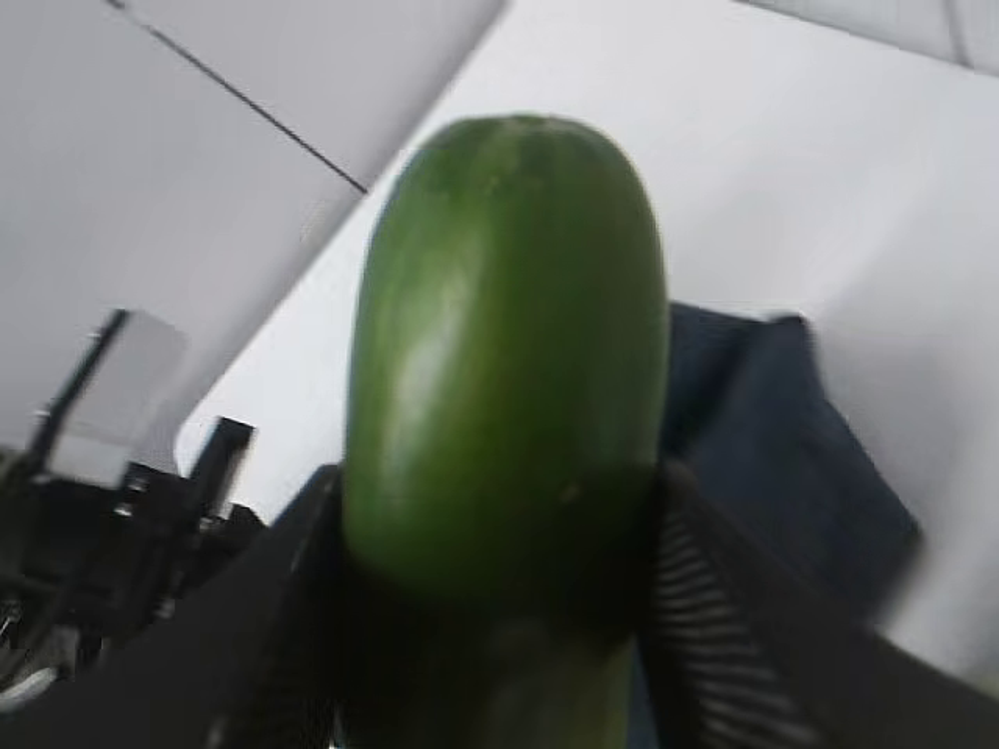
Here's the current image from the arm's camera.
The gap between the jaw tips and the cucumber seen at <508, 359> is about 46 mm.
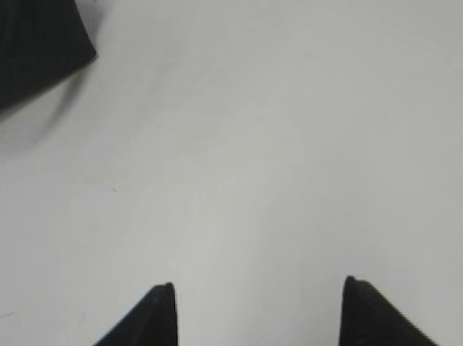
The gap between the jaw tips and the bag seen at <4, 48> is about 385 mm.
